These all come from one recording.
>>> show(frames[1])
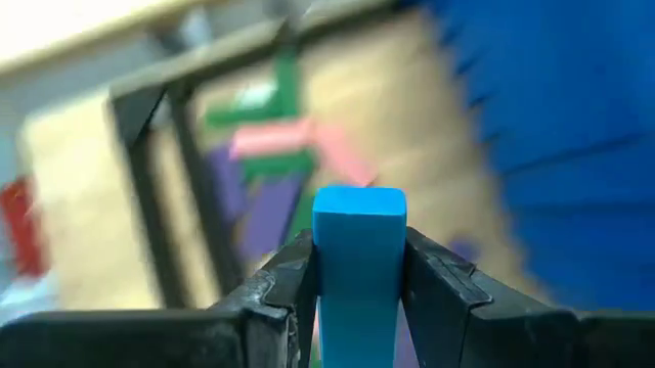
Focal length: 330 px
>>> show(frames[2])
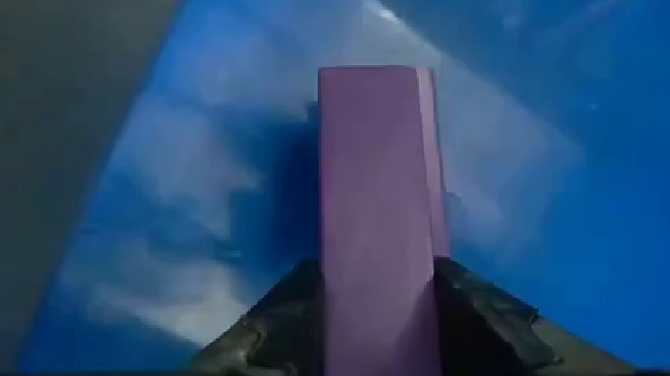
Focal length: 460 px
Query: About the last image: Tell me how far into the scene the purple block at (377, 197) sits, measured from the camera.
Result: The purple block at (377, 197) is at a depth of 0.099 m.
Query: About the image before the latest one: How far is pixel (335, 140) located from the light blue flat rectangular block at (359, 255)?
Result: A string stretched from pixel (335, 140) to the light blue flat rectangular block at (359, 255) would measure 0.250 m.
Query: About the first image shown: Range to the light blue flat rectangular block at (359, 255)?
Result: Measured from the camera, the light blue flat rectangular block at (359, 255) is 0.090 m away.
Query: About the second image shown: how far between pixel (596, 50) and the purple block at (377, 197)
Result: Going straight from pixel (596, 50) to the purple block at (377, 197) covers 0.116 m.
